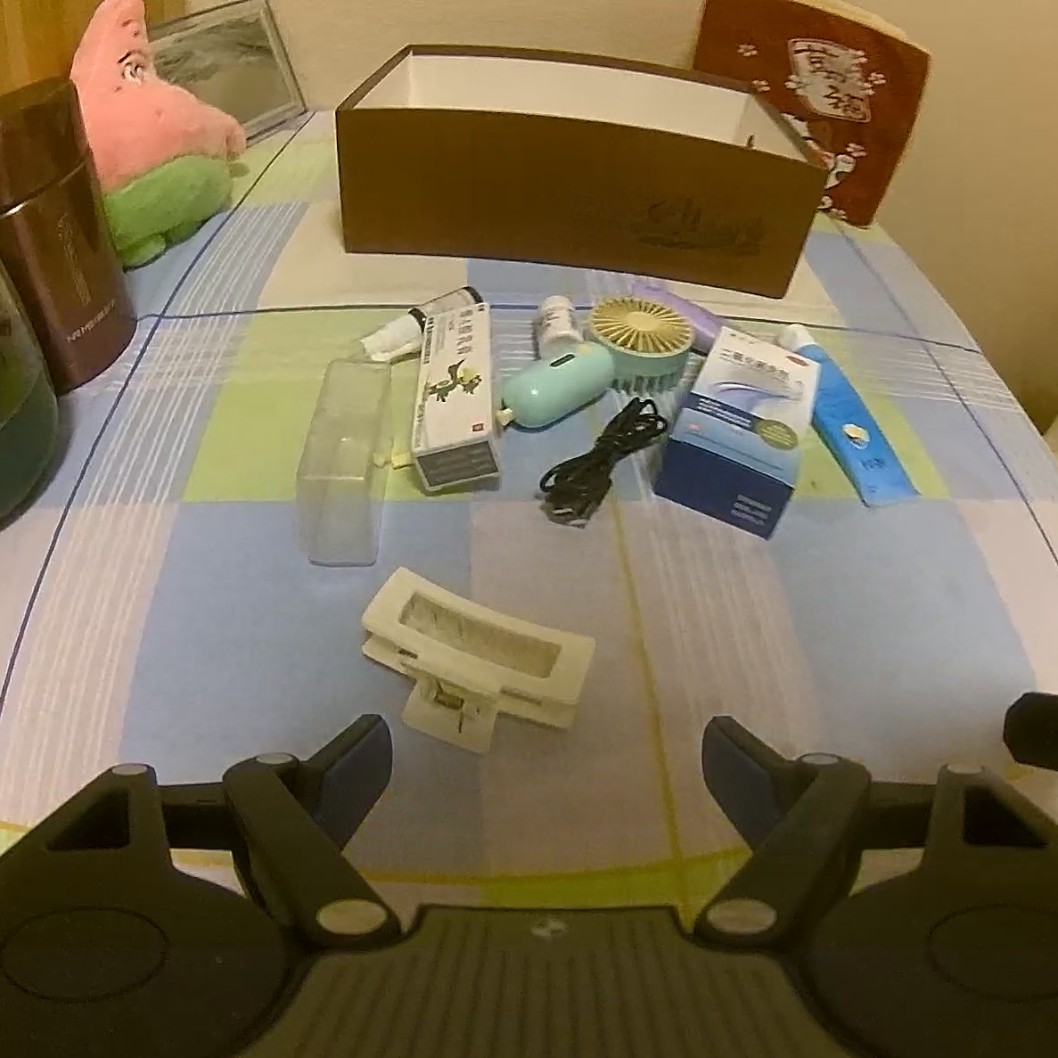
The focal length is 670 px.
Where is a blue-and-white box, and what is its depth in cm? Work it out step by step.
Pixel: (744, 433)
Endpoints: (681, 405), (802, 454)
Span in the image = sqrt((802 - 681)**2 + (454 - 405)**2) = 131 px
True span ~ 6.4 cm
Depth = focal length * true span / span in the image = 670 * 6.4 / 131 = 32.7 cm
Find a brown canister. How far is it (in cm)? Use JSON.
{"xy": [31, 233], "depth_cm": 25.4}
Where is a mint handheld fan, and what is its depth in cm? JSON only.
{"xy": [611, 366], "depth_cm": 35.7}
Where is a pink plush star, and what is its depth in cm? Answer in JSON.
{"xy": [147, 143], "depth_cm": 34.8}
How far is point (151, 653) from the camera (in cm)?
25.0
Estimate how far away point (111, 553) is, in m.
0.277
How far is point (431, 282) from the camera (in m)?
0.430
